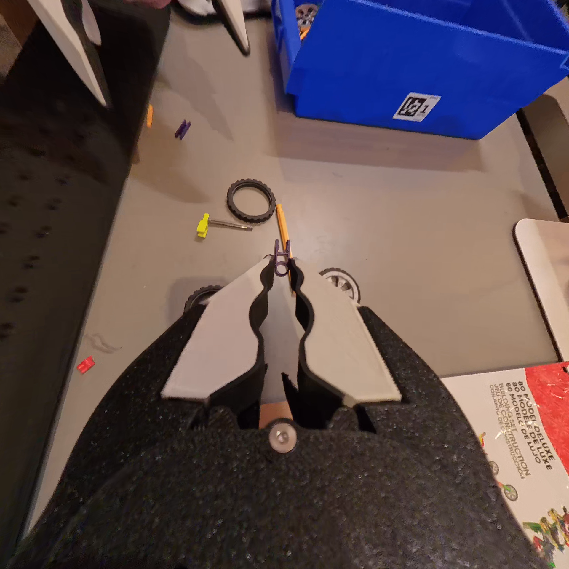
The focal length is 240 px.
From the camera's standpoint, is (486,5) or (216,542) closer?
(216,542)

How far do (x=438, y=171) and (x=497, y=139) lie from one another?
0.141m

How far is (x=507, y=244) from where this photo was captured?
0.278 meters

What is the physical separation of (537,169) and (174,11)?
51.6 centimetres

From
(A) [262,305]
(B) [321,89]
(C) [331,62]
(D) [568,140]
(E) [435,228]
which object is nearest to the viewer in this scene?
(A) [262,305]

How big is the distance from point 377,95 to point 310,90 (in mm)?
73

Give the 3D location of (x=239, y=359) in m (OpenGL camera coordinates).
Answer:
(-0.014, -0.023, -0.073)

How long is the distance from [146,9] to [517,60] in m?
0.377

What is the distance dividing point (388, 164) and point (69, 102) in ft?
1.011

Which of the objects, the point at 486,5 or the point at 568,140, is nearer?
the point at 486,5

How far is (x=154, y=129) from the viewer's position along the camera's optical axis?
22.7 cm

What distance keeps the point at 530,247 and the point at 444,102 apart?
0.635 ft

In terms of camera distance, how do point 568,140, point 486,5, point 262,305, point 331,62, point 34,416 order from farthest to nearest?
point 568,140, point 486,5, point 331,62, point 34,416, point 262,305

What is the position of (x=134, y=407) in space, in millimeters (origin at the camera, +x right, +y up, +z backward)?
(-38, -31, -60)

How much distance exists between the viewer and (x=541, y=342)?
24.3 cm

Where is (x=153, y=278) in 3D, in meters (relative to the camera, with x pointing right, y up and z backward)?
(-0.102, 0.004, -0.185)

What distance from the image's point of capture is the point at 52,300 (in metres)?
0.150

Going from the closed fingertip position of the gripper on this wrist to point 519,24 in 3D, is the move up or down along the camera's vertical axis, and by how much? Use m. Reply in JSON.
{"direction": "up", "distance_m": 0.292}

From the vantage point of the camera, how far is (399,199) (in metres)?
0.266

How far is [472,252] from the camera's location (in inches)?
10.34

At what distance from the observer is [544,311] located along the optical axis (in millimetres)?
252

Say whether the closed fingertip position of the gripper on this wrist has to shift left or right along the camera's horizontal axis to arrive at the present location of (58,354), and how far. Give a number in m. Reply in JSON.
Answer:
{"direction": "left", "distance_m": 0.137}

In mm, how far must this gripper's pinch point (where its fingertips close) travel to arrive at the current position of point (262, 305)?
56

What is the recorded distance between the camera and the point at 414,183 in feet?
0.912

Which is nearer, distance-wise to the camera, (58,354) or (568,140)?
(58,354)

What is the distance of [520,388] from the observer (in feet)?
0.705

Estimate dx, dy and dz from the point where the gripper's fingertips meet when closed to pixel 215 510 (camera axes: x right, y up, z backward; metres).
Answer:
(-0.013, -0.054, 0.111)
